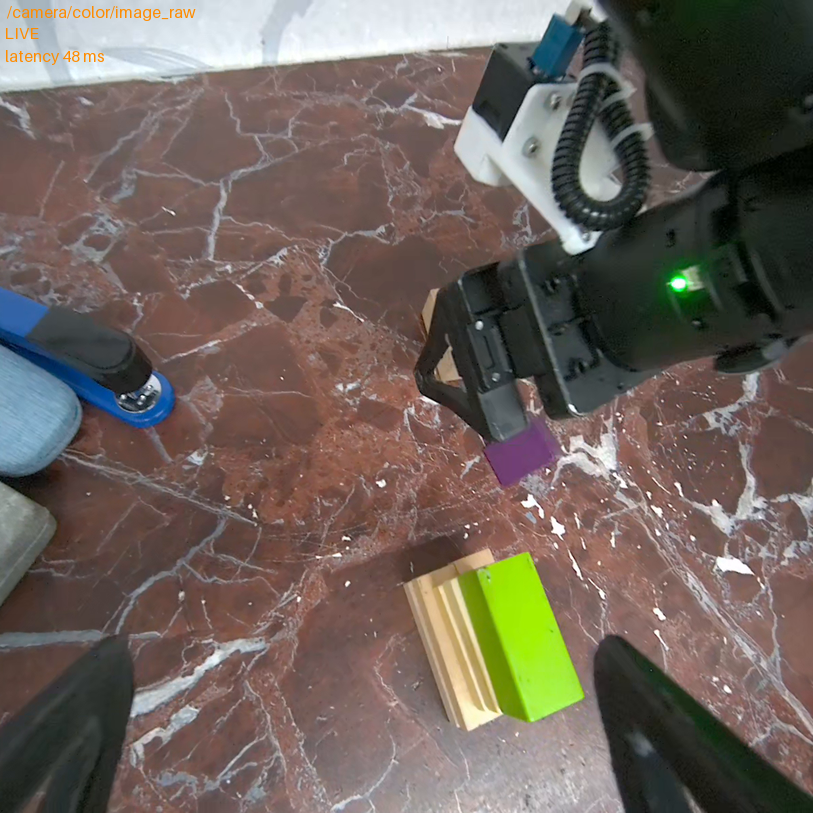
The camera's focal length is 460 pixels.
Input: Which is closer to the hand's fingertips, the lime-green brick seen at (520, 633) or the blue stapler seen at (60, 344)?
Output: the lime-green brick
